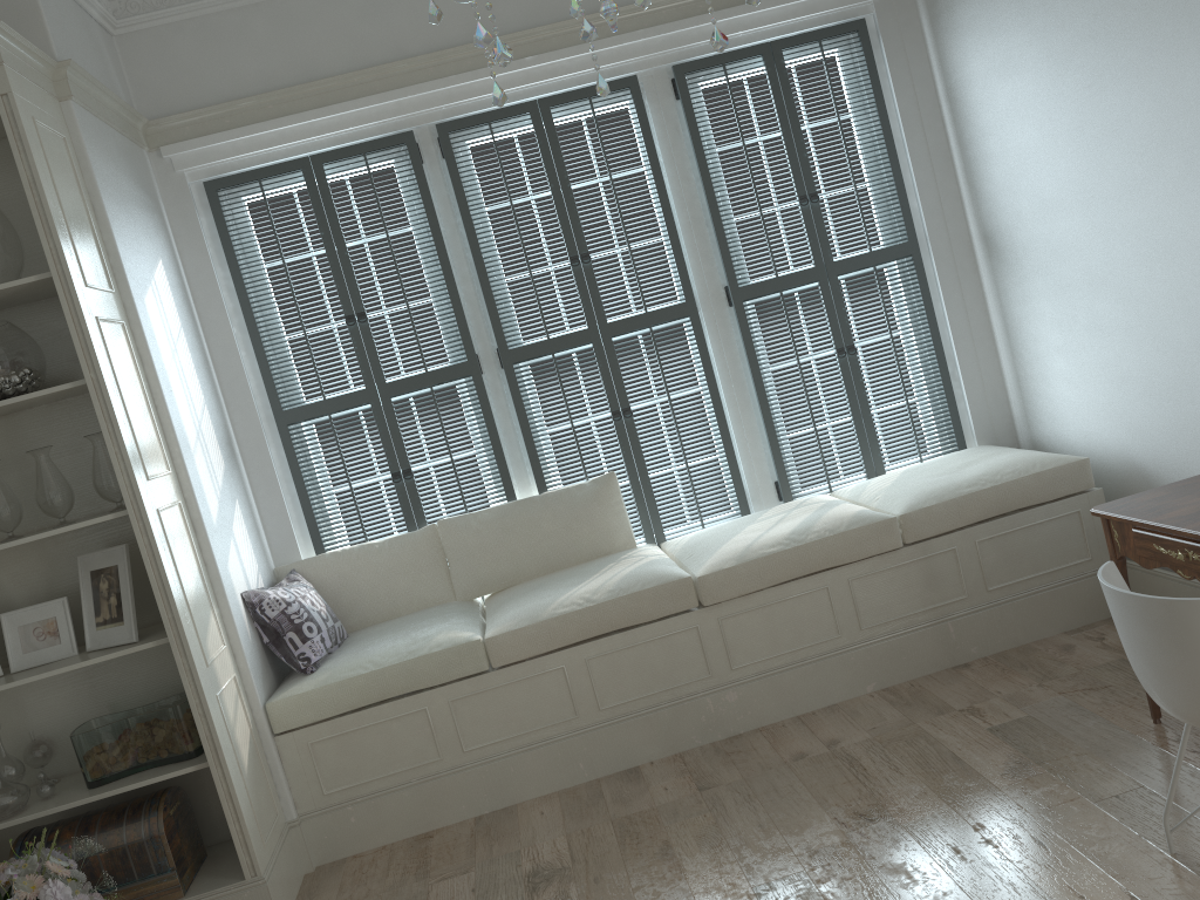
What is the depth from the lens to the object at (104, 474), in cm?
329.0
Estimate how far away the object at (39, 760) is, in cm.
342.8
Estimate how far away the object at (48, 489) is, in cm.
327.3
